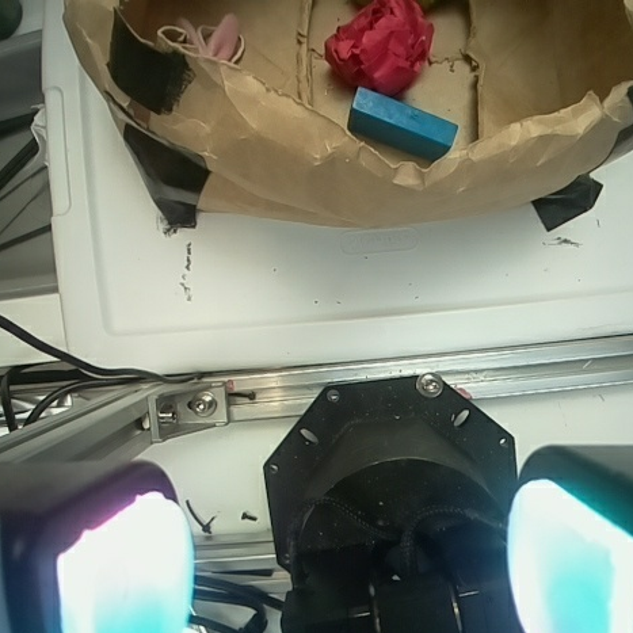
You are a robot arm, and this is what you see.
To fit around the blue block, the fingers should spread 0.025 metres.
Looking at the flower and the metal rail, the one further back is the metal rail.
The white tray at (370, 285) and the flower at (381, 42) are 0.138 metres apart.
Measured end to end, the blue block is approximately 0.062 metres.
